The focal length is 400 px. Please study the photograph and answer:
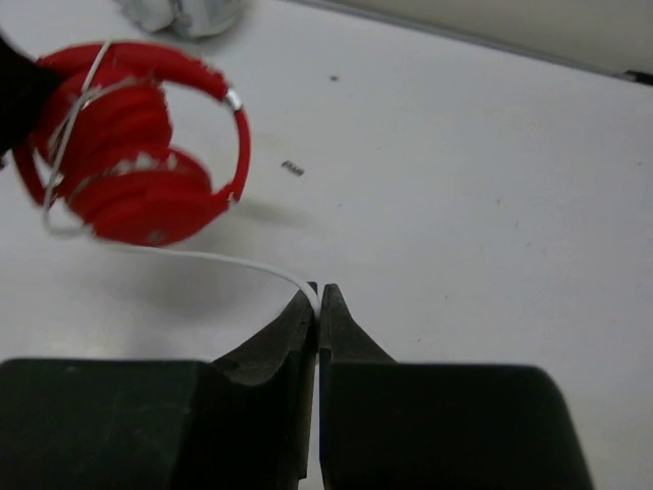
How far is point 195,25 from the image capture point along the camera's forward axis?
0.505 meters

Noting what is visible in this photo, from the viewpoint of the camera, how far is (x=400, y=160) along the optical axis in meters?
0.512

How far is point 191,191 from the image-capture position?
255mm

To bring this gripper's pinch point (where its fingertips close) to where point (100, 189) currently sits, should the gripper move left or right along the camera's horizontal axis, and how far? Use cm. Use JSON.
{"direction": "left", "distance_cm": 13.3}

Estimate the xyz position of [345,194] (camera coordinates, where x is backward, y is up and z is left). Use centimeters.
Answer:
(-47.8, 5.7, -1.2)

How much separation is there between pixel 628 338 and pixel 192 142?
55.2 centimetres

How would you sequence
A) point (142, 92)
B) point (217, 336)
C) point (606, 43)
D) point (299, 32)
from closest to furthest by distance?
point (142, 92)
point (217, 336)
point (299, 32)
point (606, 43)

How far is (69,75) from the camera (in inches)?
9.78

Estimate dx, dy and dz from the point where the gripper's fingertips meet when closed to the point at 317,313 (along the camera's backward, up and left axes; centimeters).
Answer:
(3.8, -0.1, -0.1)

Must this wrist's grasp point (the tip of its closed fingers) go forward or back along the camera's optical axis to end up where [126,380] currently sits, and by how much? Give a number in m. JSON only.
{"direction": "back", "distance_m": 0.116}

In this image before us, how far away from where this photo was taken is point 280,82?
1.780 ft

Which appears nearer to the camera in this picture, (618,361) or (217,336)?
(217,336)

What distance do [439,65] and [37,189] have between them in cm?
54.9

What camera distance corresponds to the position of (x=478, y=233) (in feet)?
1.575

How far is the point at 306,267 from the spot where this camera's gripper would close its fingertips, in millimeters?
281

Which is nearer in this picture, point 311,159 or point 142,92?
point 142,92

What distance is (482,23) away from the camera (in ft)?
2.162

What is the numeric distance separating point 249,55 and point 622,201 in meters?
0.550

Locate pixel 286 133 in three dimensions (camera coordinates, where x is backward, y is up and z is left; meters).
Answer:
(-0.505, 0.137, 0.062)

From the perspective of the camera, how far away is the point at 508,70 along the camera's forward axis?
625 mm

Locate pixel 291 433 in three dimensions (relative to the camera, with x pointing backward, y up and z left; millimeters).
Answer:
(-64, -31, 7)

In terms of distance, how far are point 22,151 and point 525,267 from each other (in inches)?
18.90

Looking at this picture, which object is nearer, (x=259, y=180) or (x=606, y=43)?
(x=259, y=180)

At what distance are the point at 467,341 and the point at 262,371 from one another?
1.266 feet

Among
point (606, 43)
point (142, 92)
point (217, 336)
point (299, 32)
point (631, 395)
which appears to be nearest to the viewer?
point (142, 92)

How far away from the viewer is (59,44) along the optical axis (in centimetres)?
51.6

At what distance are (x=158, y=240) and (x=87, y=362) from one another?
25.4cm
